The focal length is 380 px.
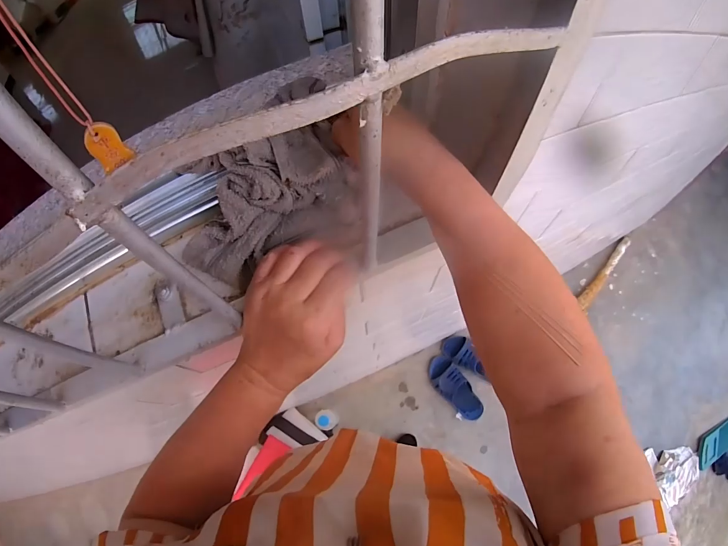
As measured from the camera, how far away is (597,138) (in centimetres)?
29.6

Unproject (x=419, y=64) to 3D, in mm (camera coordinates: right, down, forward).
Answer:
(22, -82, 133)

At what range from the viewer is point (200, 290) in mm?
224

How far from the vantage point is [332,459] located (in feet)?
1.159

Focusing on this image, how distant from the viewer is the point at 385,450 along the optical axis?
1.230 ft

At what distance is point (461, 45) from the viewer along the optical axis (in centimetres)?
13.3

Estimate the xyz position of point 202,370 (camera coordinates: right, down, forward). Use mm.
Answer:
(-186, 112, 401)

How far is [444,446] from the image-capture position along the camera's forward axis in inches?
48.48

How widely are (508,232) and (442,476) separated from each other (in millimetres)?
207

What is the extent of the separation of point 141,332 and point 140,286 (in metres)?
0.046

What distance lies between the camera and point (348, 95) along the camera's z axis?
13.2cm

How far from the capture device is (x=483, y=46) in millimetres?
137

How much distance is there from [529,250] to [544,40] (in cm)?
13.6

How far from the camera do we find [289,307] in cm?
26.5

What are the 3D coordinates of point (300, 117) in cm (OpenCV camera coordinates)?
(-2.3, -5.7, 13.1)

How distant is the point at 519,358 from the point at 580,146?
0.687 ft
